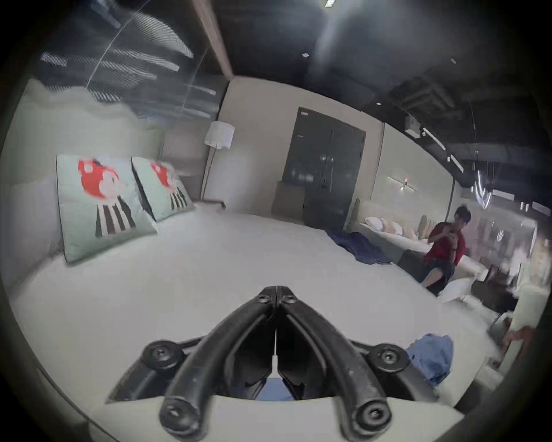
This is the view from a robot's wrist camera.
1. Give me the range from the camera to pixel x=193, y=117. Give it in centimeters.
Somewhere near 165.8 centimeters.
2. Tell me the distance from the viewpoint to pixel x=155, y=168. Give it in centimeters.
It's about 73.9 centimeters away.
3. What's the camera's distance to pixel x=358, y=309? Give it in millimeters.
420 millimeters.
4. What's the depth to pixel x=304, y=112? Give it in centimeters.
Depth: 253.8 centimeters.
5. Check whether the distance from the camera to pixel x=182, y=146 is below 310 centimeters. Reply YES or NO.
YES
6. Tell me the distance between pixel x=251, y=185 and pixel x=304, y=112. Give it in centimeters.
Best guess: 167.1 centimeters.
